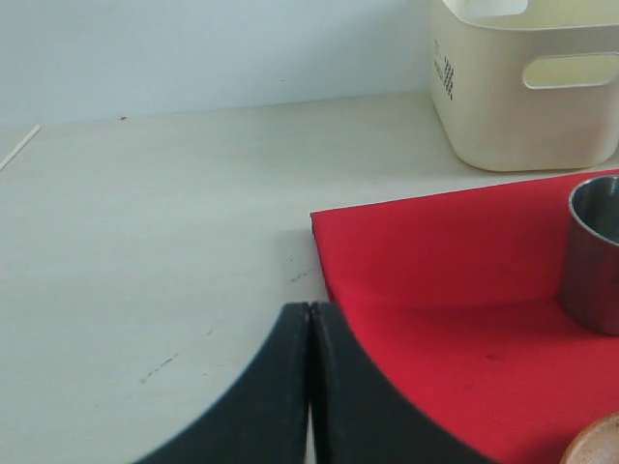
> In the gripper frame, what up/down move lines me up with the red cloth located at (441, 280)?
down 0.098 metres
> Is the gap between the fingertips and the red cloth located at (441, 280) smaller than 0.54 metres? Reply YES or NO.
YES
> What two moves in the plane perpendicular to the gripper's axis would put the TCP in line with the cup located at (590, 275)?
right 0.165 metres, down 0.064 metres
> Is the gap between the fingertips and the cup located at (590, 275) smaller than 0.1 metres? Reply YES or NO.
NO
